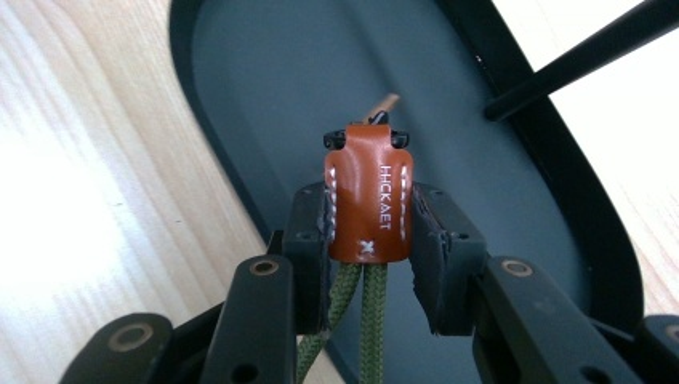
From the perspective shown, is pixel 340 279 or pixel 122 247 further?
pixel 122 247

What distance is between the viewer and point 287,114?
0.19m

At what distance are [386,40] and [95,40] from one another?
0.16m

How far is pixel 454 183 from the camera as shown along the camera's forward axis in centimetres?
19.3

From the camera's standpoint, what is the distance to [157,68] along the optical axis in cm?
18.7

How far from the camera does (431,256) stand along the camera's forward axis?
0.08m

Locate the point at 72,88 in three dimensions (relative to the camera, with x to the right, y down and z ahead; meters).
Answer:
(-0.141, -0.054, 0.182)

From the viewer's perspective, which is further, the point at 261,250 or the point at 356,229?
the point at 261,250

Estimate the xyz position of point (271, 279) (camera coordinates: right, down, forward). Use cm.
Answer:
(-1.3, 1.7, 6.6)

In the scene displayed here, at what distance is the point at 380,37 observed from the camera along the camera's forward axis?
197 mm

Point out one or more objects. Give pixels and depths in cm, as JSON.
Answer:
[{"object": "brown stitched leather key fob", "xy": [367, 194], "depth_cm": 9.0}, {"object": "dark oval tray", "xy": [265, 88], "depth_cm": 19.0}]

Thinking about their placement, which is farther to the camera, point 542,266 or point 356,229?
point 542,266

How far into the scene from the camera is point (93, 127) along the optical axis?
0.18m

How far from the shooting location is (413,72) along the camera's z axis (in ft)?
0.65

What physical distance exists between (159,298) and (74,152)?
0.288 feet

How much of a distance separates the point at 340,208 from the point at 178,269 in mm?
125

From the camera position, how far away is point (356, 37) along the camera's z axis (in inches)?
7.73

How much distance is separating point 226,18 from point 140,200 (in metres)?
0.11
